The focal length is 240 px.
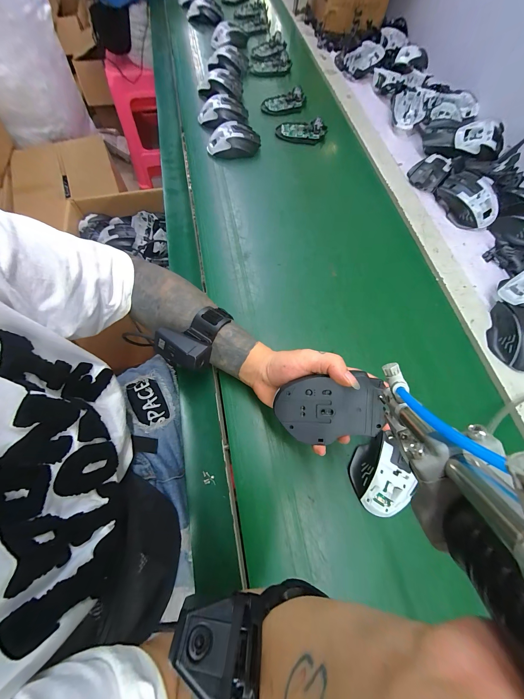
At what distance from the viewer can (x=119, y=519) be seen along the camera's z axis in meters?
0.287

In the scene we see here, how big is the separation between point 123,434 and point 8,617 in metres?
0.198

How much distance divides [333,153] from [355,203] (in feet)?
0.532

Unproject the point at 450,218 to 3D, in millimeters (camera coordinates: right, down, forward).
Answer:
(378, -262, 481)

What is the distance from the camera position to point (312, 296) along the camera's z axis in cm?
41.8

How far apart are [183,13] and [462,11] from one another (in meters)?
0.830

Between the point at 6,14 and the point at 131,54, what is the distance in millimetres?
397

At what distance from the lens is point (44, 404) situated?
21.9 cm

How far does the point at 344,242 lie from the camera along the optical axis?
46.1 centimetres

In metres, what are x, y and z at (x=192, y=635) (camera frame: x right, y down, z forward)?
(-0.031, 0.129, 0.108)

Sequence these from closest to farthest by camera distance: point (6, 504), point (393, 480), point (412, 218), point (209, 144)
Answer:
point (6, 504) < point (393, 480) < point (412, 218) < point (209, 144)

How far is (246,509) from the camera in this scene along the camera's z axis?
0.950 ft

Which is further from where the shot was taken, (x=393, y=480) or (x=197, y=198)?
(x=197, y=198)

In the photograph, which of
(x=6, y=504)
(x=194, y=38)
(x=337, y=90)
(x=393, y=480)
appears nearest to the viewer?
(x=6, y=504)

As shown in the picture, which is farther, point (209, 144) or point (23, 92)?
point (23, 92)

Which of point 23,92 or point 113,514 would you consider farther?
point 23,92

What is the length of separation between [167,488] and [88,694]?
0.279 m

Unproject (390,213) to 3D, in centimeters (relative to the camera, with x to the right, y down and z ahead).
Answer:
(26.1, -27.7, 49.0)

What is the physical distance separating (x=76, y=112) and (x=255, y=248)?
134.4 cm

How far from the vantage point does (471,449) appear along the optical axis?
85 mm

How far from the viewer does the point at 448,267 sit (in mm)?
436

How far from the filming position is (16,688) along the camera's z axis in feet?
0.451

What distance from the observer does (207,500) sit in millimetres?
284
